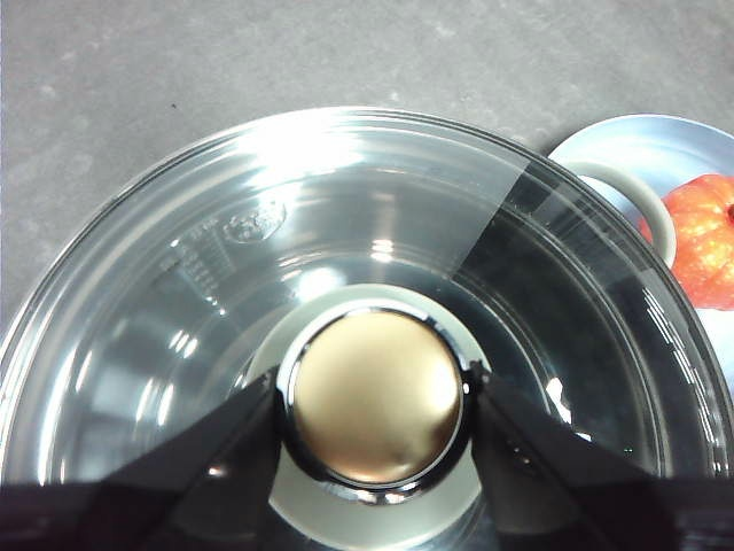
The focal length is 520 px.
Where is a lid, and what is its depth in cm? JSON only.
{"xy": [264, 226], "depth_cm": 22.7}
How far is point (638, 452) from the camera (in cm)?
19.3
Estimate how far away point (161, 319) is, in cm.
21.6
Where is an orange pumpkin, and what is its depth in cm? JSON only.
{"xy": [700, 206], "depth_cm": 30.1}
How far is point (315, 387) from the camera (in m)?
0.113
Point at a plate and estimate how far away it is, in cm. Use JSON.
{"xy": [666, 149], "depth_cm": 37.5}
